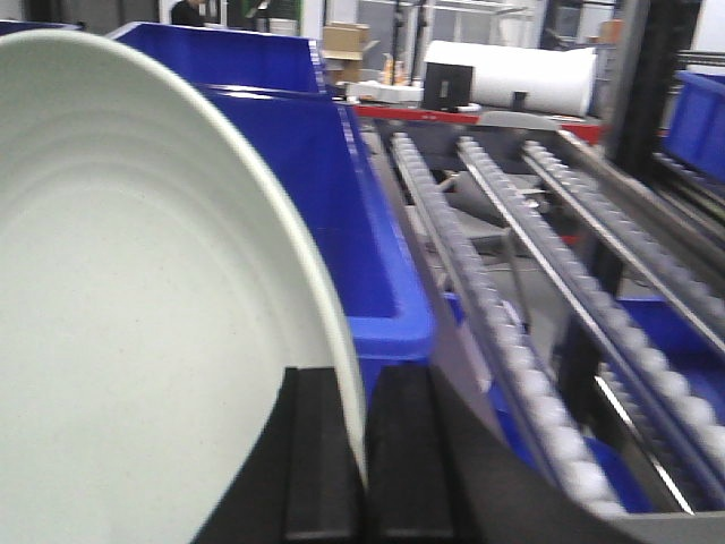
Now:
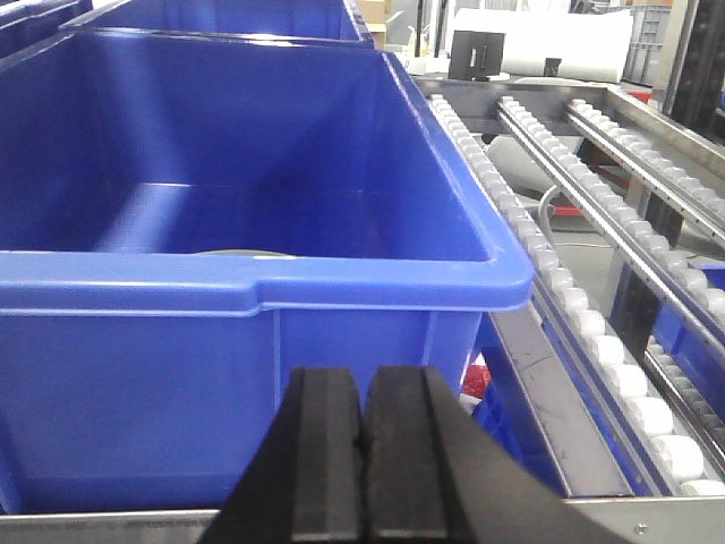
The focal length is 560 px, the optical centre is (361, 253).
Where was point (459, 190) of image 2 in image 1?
[389, 252]
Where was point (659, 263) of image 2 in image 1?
[590, 302]
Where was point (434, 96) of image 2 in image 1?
[397, 134]
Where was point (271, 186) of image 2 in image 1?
hidden
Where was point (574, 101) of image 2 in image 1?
[528, 142]
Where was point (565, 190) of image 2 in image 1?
[514, 229]
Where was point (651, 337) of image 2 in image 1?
[604, 364]
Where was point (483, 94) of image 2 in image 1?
[443, 133]
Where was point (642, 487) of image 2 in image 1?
hidden
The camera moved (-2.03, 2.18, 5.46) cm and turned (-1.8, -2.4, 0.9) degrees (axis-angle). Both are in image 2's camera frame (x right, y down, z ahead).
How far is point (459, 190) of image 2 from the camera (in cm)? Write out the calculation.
Match in image 1: (389, 252)
Lens distortion: small
Without the rotation = (389, 252) rotated by (1.8, 2.4, -0.9) degrees = (412, 234)
Parallax in x = 412 - 459 = -47 px
Pixels from centre = 412 - 361 = 51 px
Depth = (focal length × move right - pixels from centre × move ahead) / parallax = (560 × (-2.03) - 51 × 5.46) / (-47) = (-1136.8 - 278.46) / (-47) = -1415.26 / (-47) = 30.1 cm
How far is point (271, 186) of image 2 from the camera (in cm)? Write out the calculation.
Match in image 1: hidden, so can't triangulate
Depth ≈ 67.3 cm
